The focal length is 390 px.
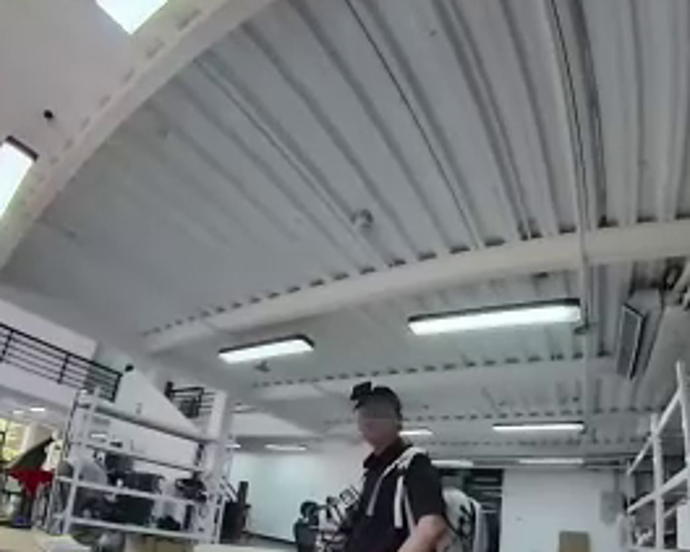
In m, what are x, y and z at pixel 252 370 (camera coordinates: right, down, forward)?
(-1.184, 1.139, 4.825)

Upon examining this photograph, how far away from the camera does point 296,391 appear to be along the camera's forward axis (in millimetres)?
4836

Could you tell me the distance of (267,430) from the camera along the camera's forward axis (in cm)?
486.8

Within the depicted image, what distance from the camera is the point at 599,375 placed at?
348.5 cm

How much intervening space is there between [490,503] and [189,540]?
3.763 m

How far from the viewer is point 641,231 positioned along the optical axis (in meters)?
2.036

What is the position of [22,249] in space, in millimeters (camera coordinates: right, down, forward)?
(-2858, -425, 3147)

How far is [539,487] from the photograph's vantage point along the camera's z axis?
12.916 feet

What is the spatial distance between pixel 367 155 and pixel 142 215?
1.646m

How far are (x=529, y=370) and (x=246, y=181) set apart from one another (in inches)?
124.45

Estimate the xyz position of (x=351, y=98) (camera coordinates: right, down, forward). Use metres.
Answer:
(0.023, -0.828, 1.880)

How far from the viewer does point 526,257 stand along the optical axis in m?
2.364

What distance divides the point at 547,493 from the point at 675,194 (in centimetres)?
374.1

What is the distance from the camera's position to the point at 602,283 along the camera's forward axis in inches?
101.41

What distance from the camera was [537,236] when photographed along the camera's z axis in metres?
2.383

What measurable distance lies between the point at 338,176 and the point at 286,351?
175.7 centimetres

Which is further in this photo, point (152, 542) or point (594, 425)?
point (594, 425)

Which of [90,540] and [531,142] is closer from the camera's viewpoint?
[531,142]

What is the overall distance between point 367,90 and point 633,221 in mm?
1643

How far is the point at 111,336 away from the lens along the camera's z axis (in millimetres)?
4193

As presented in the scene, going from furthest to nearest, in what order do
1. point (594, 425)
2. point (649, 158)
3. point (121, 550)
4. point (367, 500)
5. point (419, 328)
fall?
point (594, 425) → point (121, 550) → point (419, 328) → point (649, 158) → point (367, 500)

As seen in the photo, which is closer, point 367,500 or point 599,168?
point 367,500

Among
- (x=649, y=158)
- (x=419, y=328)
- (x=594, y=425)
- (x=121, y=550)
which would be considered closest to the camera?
(x=649, y=158)
